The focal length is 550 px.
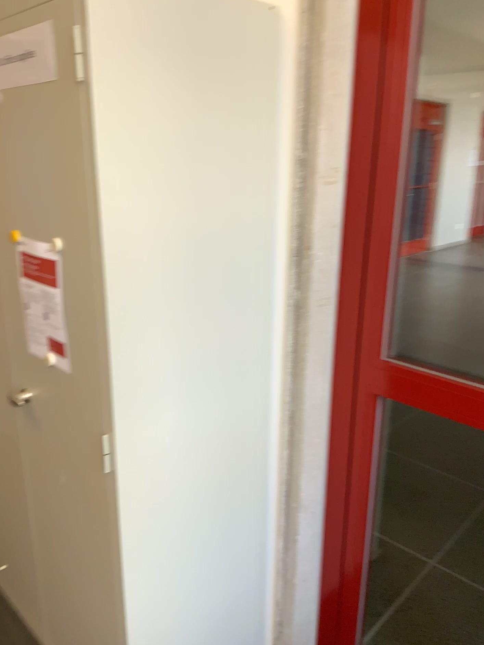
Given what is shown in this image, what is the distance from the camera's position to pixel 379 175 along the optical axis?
1.26 m

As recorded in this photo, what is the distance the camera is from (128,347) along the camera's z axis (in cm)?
115

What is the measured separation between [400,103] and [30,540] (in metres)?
1.65

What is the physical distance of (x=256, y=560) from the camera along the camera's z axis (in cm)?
169

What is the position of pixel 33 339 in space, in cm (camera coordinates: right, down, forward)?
(-53, 4, 138)

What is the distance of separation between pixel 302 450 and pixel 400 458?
5.36ft

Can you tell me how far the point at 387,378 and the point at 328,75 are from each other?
0.74 metres

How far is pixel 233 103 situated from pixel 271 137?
136 mm

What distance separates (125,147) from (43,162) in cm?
23

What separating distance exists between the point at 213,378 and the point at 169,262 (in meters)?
0.33

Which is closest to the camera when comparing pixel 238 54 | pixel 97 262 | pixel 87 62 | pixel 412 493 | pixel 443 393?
pixel 87 62

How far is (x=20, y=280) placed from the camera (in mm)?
1289

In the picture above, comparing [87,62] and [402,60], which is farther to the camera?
[402,60]

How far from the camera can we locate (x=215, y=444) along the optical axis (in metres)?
1.43

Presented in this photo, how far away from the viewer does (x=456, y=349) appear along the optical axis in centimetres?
457

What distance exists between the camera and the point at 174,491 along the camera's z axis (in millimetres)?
1360

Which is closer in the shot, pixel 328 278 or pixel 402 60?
pixel 402 60

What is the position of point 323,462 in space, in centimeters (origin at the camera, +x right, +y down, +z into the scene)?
(23, 39, 153)

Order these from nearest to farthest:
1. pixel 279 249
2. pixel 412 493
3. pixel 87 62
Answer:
1. pixel 87 62
2. pixel 279 249
3. pixel 412 493

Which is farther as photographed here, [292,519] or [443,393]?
[292,519]

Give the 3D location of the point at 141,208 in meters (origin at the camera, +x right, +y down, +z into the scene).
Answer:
(-0.20, -0.23, 1.09)

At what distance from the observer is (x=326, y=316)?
4.66 feet

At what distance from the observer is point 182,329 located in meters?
1.26
